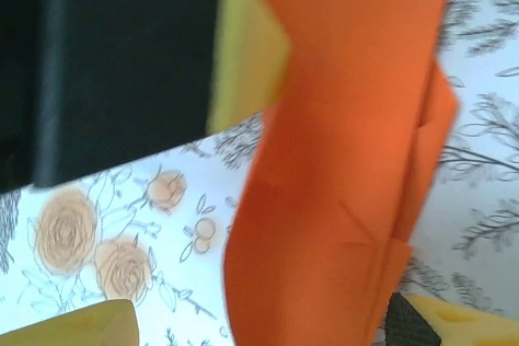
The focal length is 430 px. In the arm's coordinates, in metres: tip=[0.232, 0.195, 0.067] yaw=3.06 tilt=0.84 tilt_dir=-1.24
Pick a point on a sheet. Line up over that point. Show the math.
Sheet: at (344, 143)
Where the gripper would land: (326, 308)
Offset right in the picture ≈ 0.011 m
Offset up in the picture ≈ 0.053 m
Picture right, in the arm's axes = (cos(yaw), sin(yaw)) = (cos(3.06), sin(3.06)) = (-0.997, 0.082)
Picture up, in the arm's axes = (-sin(yaw), cos(yaw)) = (-0.082, -0.997)
Move = offset right · picture right + offset up · picture up = 0.011 · (-0.997, 0.082) + 0.053 · (-0.082, -0.997) = (-0.015, -0.052) m
Goal = tip + move = (0.232, 0.195) + (-0.015, -0.052) = (0.217, 0.143) m
Length of the move = √((-0.015)² + (-0.052)²) = 0.054 m
Already lined up (within 0.02 m)? 0.054 ≥ 0.02, so no
